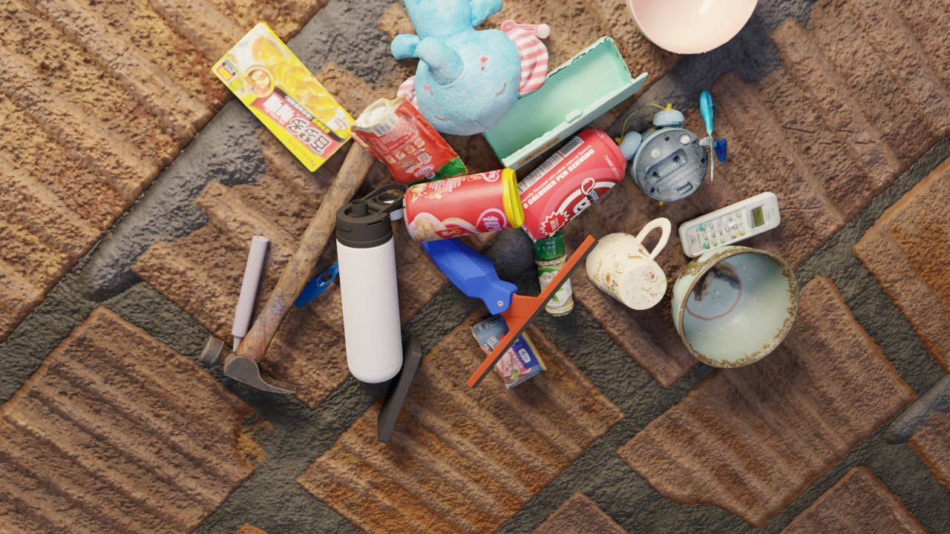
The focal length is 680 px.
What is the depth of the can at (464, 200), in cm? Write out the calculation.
Opposite edges: (405, 215), (520, 196)
Real size parallel to the image plane ≈ 13.1 cm
Size in pixels = √((520 − 405)² + (215 − 196)²) = 117 px
Distance from the camera = focal length × real size ÷ size in pixels = 680 × 13.1 ÷ 117 = 76.1 cm
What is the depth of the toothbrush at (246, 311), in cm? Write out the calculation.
Opposite edges: (259, 235), (227, 369)
Real size parallel to the image plane ≈ 16.8 cm
Size in pixels = √((259 − 227)² + (369 − 235)²) = 138 px
Distance from the camera = focal length × real size ÷ size in pixels = 680 × 16.8 ÷ 138 = 82.8 cm
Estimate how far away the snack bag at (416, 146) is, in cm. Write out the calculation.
Opposite edges: (368, 105), (442, 179)
Real size parallel to the image plane ≈ 11.9 cm
Size in pixels = √((442 − 368)² + (179 − 105)²) = 105 px
Distance from the camera = focal length × real size ÷ size in pixels = 680 × 11.9 ÷ 105 = 77.1 cm
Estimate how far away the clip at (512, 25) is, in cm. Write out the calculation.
Opposite edges: (500, 25), (550, 31)
Real size parallel to the image plane ≈ 5.7 cm
Size in pixels = √((550 − 500)² + (31 − 25)²) = 50 px
Distance from the camera = focal length × real size ÷ size in pixels = 680 × 5.7 ÷ 50 = 77.5 cm
